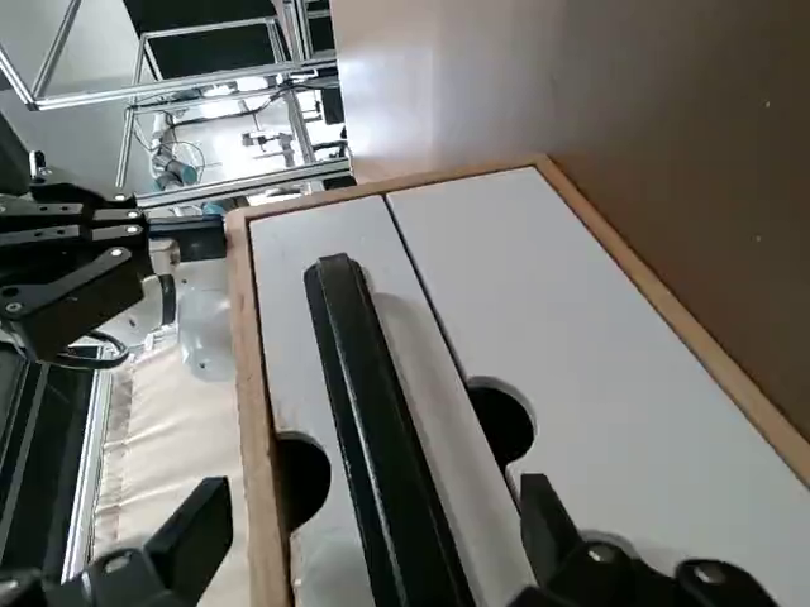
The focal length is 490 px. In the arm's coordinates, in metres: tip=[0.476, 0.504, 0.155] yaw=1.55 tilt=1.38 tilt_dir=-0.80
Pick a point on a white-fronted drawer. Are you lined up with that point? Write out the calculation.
White-fronted drawer: pixel (301, 367)
Spot straight below the gripper: (791, 360)
Offset right in the image ≈ -0.066 m
Offset up in the image ≈ -0.027 m
Image right, in the arm's axes = (cos(yaw), sin(yaw)) = (cos(1.55), sin(1.55)) = (0.021, 1.000)
Image up, in the arm's axes = (-sin(yaw), cos(yaw)) = (-1.000, 0.021)
Move = offset right * image right + offset up * image up = -0.066 * (0.021, 1.000) + (-0.027) * (-1.000, 0.021) = (0.026, -0.067) m
Target = tip + move = (0.476, 0.504) + (0.026, -0.067) = (0.502, 0.437) m
Distance to move = sqrt(0.026^2 + (-0.067)^2) = 0.072 m
Lined up (within 0.02 m)? 0.072 >= 0.02, so no
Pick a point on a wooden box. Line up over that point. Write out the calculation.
Wooden box: pixel (261, 419)
Spot straight below the gripper: (791, 360)
Offset right in the image ≈ -0.046 m
Offset up in the image ≈ -0.027 m
Image right, in the arm's axes = (cos(yaw), sin(yaw)) = (cos(1.55), sin(1.55)) = (0.021, 1.000)
Image up, in the arm's axes = (-sin(yaw), cos(yaw)) = (-1.000, 0.021)
Move = offset right * image right + offset up * image up = -0.046 * (0.021, 1.000) + (-0.027) * (-1.000, 0.021) = (0.026, -0.047) m
Target = tip + move = (0.476, 0.504) + (0.026, -0.047) = (0.502, 0.457) m
Distance to move = sqrt(0.026^2 + (-0.047)^2) = 0.054 m
Already lined up (within 0.02 m)? 0.054 >= 0.02, so no
